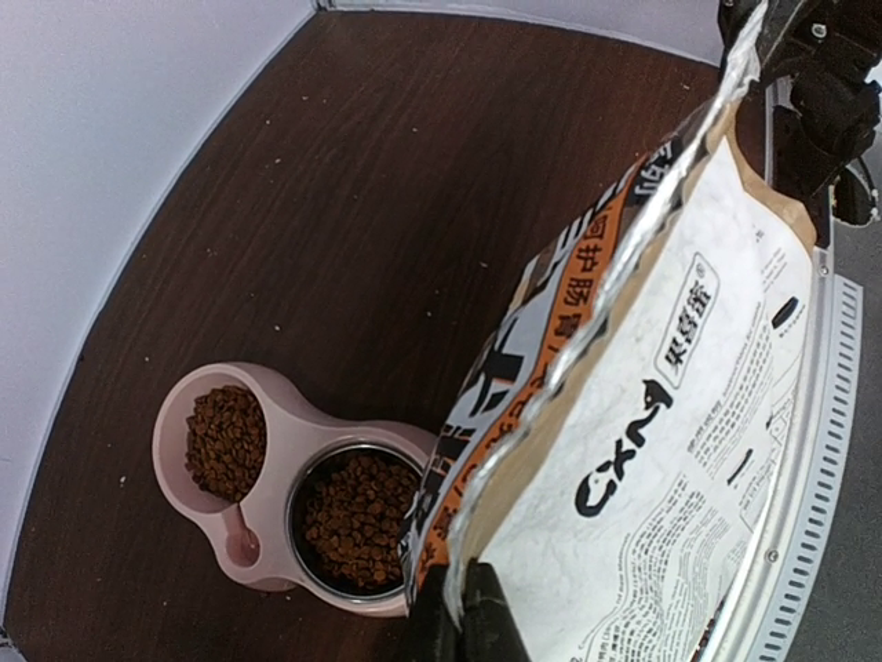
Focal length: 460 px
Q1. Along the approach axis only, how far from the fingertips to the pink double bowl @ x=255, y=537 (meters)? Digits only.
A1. 0.173

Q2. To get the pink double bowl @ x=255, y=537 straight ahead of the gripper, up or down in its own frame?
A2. down

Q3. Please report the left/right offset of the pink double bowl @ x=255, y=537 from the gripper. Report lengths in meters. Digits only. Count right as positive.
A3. -0.163

